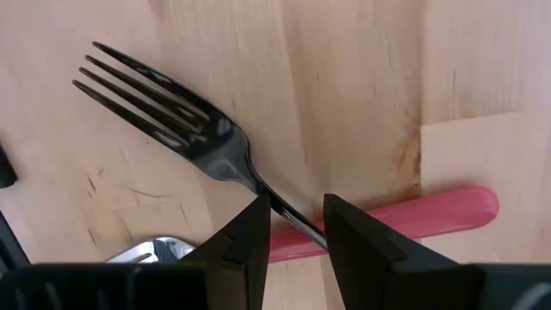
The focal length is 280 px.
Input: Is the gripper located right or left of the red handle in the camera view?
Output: left
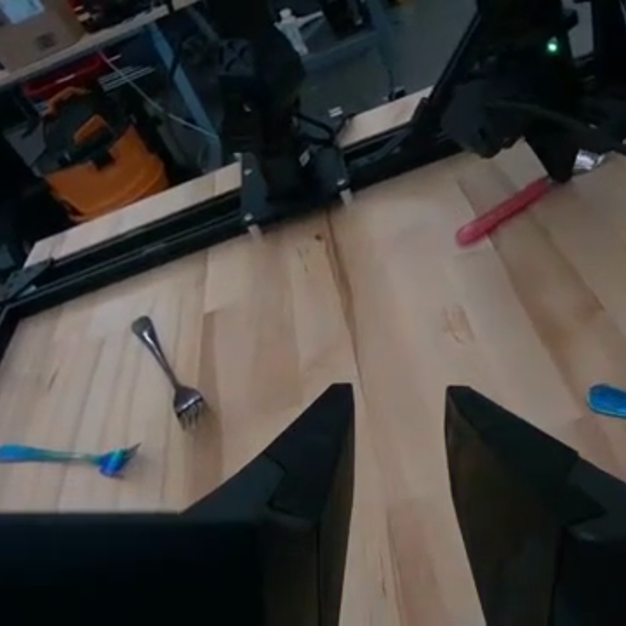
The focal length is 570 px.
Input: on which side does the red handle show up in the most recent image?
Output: right
